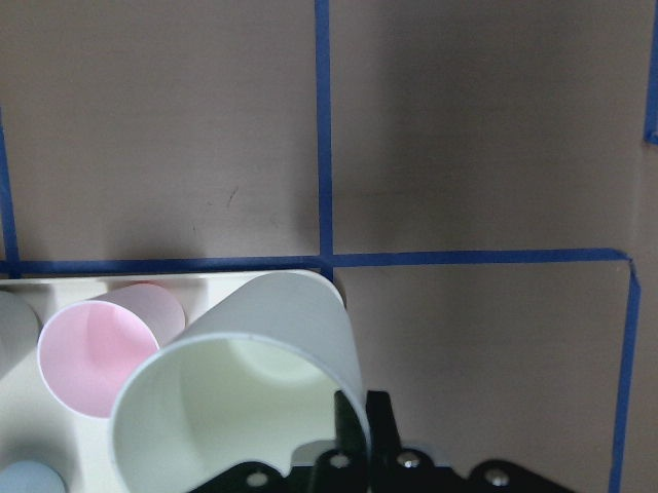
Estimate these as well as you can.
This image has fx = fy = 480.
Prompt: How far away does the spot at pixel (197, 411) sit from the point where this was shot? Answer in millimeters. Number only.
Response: 189

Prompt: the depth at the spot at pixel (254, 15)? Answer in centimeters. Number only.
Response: 33.5

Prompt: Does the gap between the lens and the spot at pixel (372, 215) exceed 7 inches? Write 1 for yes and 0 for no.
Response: 1

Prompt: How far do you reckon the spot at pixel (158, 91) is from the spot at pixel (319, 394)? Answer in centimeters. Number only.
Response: 25.3

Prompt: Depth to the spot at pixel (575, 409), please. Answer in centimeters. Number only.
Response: 38.9

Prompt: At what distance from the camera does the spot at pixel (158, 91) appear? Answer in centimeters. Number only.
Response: 34.4

